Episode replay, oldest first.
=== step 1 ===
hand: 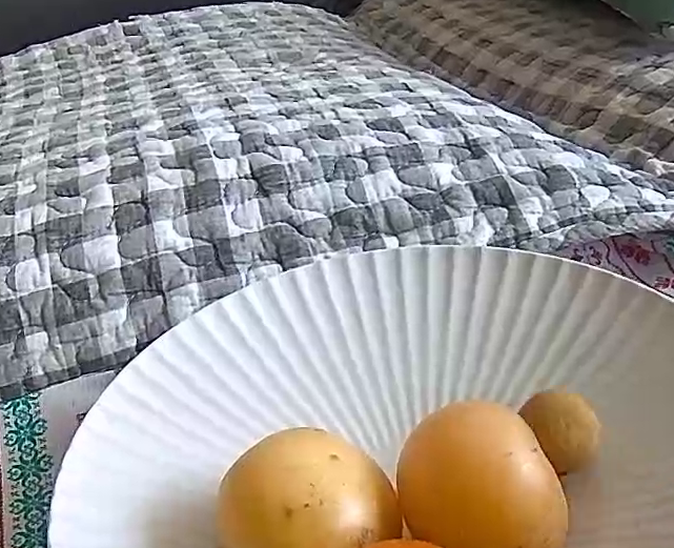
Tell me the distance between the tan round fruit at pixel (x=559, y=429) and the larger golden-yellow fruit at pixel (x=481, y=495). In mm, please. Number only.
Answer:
44
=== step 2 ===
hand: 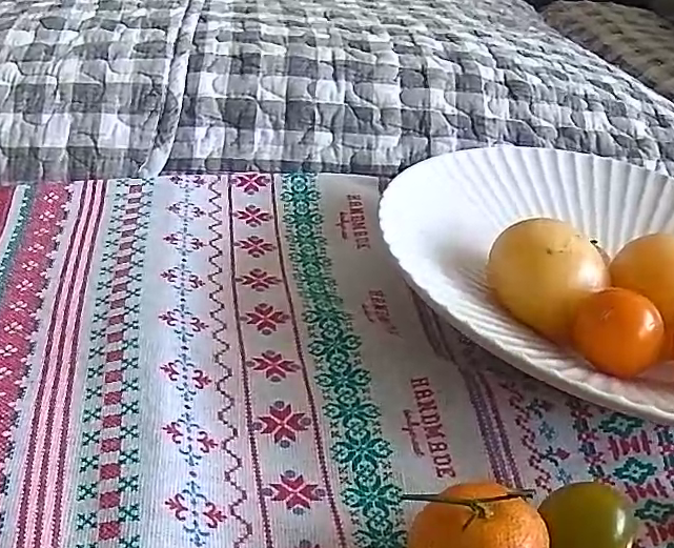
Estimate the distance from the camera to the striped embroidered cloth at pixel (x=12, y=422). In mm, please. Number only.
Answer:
234
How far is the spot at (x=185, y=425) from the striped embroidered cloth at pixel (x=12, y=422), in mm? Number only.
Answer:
58
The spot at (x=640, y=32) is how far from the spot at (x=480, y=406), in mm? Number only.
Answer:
637
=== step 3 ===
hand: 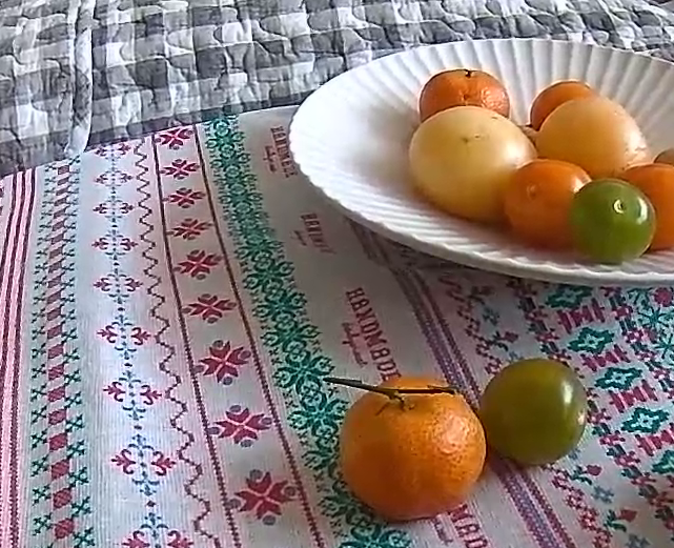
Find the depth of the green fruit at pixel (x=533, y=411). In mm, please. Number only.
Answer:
203
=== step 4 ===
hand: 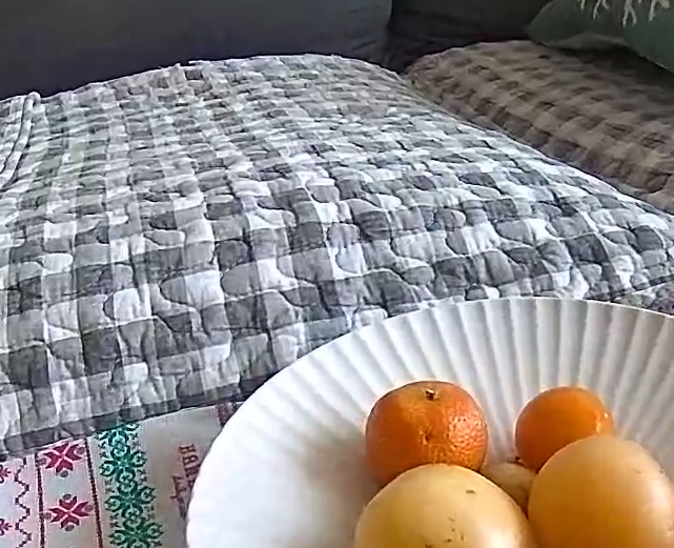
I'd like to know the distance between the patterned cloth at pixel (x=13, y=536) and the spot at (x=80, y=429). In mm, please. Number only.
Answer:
56
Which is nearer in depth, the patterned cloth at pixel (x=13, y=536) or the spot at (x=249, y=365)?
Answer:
patterned cloth at pixel (x=13, y=536)
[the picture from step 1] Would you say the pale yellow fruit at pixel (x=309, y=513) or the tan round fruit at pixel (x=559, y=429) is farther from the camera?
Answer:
tan round fruit
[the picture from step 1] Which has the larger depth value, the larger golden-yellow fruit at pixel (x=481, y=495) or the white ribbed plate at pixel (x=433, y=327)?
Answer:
white ribbed plate
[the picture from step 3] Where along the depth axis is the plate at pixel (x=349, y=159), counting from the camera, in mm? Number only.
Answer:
303
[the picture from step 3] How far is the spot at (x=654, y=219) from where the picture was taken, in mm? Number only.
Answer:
235
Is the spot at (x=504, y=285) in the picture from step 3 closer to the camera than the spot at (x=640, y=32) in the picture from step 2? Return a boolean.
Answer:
true
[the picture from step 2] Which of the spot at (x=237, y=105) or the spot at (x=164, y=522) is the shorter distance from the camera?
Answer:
spot at (x=164, y=522)
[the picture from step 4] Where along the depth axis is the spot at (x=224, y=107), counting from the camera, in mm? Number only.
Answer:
598
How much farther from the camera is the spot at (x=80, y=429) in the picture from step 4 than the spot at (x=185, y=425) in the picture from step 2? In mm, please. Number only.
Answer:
55
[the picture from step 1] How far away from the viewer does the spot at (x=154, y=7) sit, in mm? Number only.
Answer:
730
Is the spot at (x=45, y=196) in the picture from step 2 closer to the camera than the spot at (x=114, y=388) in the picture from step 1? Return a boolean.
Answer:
false
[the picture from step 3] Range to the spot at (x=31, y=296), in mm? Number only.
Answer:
292
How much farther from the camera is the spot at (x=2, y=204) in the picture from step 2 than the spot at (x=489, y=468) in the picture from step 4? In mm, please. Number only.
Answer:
131
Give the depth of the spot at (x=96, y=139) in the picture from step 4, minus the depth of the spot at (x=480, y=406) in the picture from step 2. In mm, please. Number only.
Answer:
302
